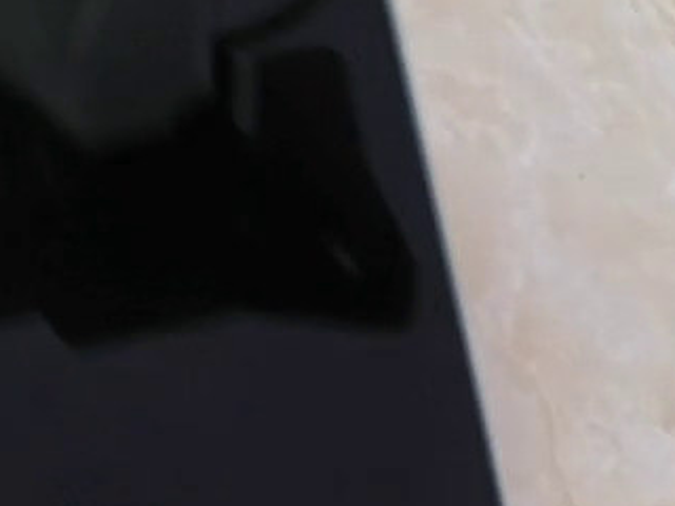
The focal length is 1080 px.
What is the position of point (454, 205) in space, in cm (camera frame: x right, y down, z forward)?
(3.5, -1.4, 32.0)

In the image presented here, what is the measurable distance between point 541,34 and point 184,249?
11.16 inches

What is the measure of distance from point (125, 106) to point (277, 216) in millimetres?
23

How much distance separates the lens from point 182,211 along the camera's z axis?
0.115 metres

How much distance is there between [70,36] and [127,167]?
1.7 centimetres

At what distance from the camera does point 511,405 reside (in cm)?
29.7

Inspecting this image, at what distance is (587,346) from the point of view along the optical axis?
0.319 metres

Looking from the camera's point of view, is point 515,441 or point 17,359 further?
point 515,441

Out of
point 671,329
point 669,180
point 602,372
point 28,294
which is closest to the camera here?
point 28,294

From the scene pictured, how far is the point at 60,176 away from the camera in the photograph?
4.35 inches

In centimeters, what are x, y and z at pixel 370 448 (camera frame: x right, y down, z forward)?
(0.4, 2.5, 13.6)

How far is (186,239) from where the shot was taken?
117mm

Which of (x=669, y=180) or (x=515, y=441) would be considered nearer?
(x=515, y=441)

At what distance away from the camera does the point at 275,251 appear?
121mm

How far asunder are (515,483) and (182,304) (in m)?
0.187

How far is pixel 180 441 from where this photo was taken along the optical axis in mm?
128

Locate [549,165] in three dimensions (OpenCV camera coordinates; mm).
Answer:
(69, -29, 347)

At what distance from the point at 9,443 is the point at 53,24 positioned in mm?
52

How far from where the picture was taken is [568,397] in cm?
30.7

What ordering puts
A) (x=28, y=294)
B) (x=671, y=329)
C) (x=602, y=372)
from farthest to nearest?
1. (x=671, y=329)
2. (x=602, y=372)
3. (x=28, y=294)

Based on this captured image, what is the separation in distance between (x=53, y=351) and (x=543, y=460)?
0.662 feet

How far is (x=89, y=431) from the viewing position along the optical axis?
124mm

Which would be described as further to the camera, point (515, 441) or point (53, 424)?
point (515, 441)
